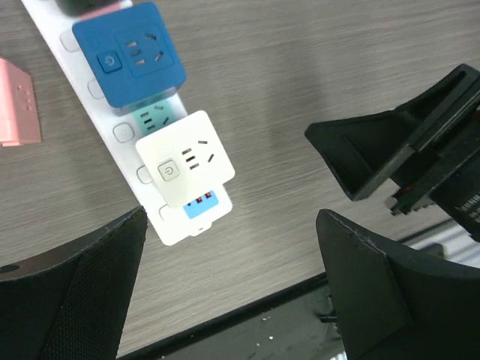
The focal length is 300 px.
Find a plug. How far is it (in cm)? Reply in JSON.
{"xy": [185, 159], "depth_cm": 22.2}
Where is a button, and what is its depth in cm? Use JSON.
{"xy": [109, 60], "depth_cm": 19.7}
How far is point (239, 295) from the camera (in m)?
0.346
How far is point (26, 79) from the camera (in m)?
0.245
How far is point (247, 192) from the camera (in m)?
0.335
